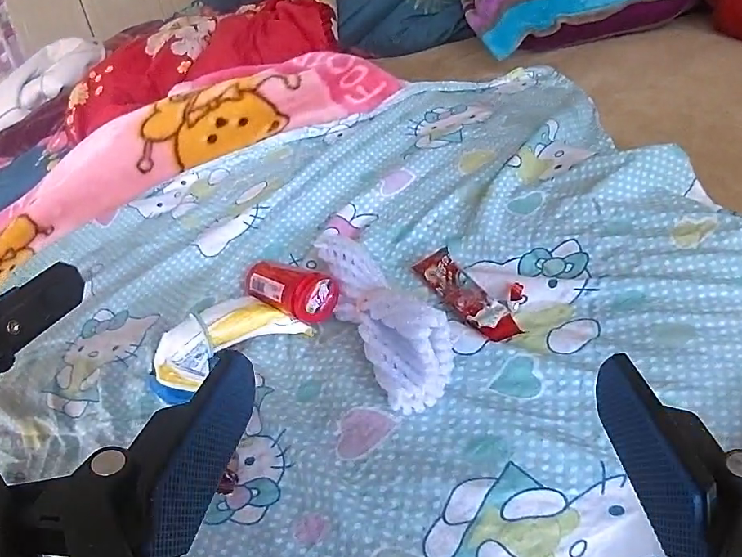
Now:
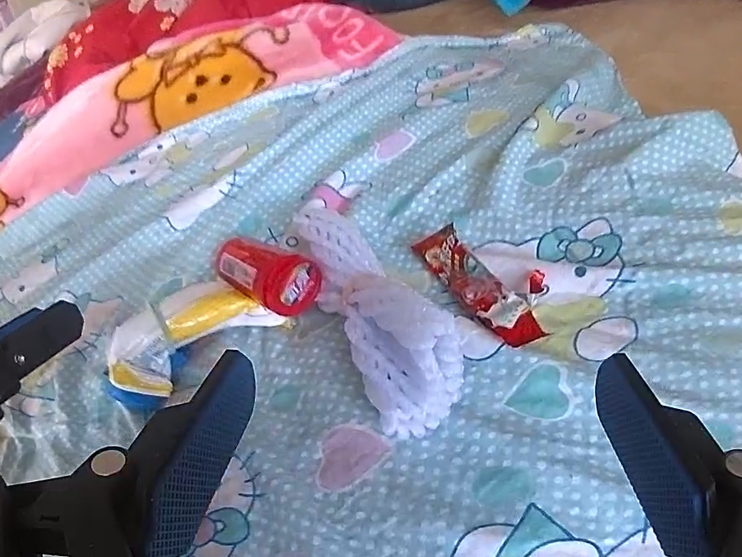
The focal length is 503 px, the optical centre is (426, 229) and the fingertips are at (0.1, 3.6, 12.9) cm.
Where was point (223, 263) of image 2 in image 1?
[253, 282]
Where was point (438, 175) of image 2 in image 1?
[435, 207]
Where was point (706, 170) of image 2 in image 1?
[664, 195]
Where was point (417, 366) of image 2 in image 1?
[416, 352]
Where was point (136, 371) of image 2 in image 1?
[182, 372]
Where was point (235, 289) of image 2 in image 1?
[264, 303]
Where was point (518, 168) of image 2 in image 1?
[503, 199]
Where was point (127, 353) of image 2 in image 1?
[173, 356]
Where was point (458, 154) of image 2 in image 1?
[451, 189]
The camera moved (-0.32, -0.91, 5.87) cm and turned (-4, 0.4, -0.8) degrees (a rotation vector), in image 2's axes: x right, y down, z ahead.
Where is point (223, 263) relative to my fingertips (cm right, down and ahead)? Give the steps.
Same point in image 1: (253, 282)
Lens distortion: too large to triangulate
Depth by eye ≈ 29.5 cm
Right of the camera ≈ -12.6 cm
Down from the camera ≈ 2.1 cm
From the fingertips = (right, down, depth) - fingertips = (-12.6, 2.1, 29.5) - (0.1, 3.6, 12.9) = (-12.7, -1.5, 16.6) cm
If I closed now, would that point be between the fingertips? no
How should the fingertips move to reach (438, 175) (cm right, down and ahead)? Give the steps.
Same point in image 1: (435, 207)
Lens distortion: small
Corrected for the turn = (435, 207) rotated by (4, -0.4, 0.8) degrees = (432, 172)
Parallax in x = 432 - 438 = -6 px, too small to triangulate
Depth by eye ≈ 34.5 cm
Right of the camera = (x - centre x) · depth / focal length = (438 - 426) · 34.5 / 503 = 0.8 cm
Down from the camera = (y - centre y) · depth / focal length = (175 - 229) · 34.5 / 503 = -3.7 cm
From the fingertips = (right, down, depth) - fingertips = (0.8, -3.7, 34.5) - (0.1, 3.6, 12.9) = (0.7, -7.3, 21.6) cm
If I closed now, would that point be between the fingertips? no
